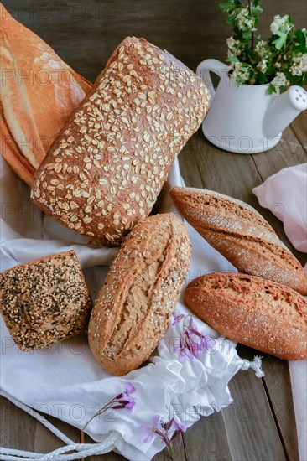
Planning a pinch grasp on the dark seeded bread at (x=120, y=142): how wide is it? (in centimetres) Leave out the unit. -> 10.9
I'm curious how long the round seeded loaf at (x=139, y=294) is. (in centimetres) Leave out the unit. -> 15.5
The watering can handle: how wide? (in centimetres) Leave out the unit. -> 3.7
